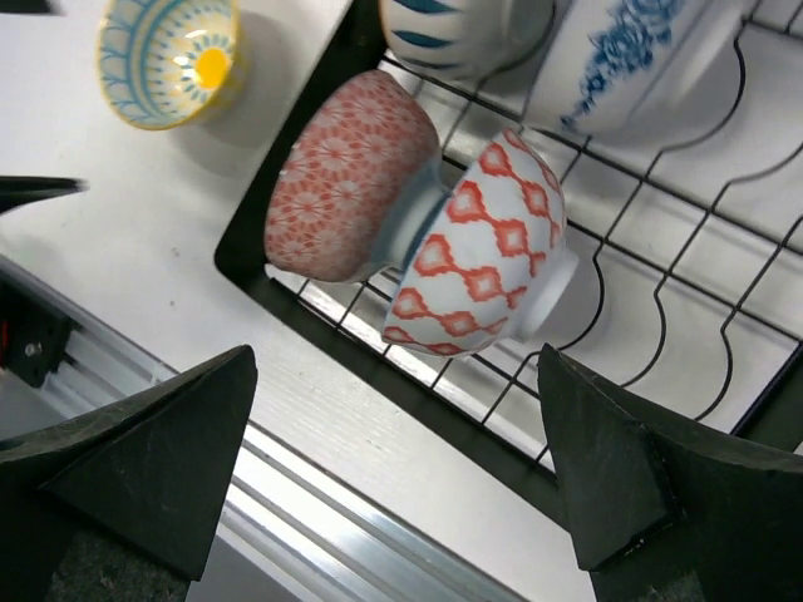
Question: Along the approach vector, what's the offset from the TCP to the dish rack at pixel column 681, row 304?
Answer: 8.8 centimetres

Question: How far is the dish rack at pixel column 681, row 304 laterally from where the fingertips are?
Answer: 15.1 centimetres right

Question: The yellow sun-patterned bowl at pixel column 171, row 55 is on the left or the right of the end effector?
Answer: left

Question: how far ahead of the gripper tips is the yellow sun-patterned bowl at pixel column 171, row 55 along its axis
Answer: 30.2 centimetres

